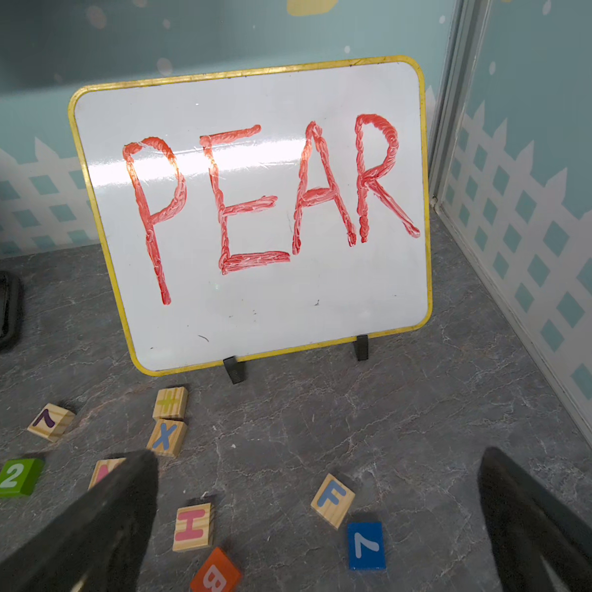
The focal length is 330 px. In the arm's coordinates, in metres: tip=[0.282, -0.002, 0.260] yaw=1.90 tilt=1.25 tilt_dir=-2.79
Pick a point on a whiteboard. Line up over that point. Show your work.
Whiteboard: pixel (262, 319)
Where the gripper would land: (337, 586)
Offset right in the picture ≈ -0.077 m
Offset up in the picture ≈ 0.216 m
Picture right, in the arm's axes = (cos(yaw), sin(yaw)) = (cos(1.90), sin(1.90)) = (-0.323, 0.946)
Picture up, in the arm's axes = (-sin(yaw), cos(yaw)) = (-0.946, -0.323)
Move = offset right · picture right + offset up · picture up = -0.077 · (-0.323, 0.946) + 0.216 · (-0.946, -0.323) = (-0.179, -0.143) m
Goal = tip + move = (0.282, -0.002) + (-0.179, -0.143) = (0.103, -0.145) m
Distance to move = √((-0.179)² + (-0.143)²) = 0.229 m
Lined up to begin with (within 0.02 m)? 0.229 ≥ 0.02, so no
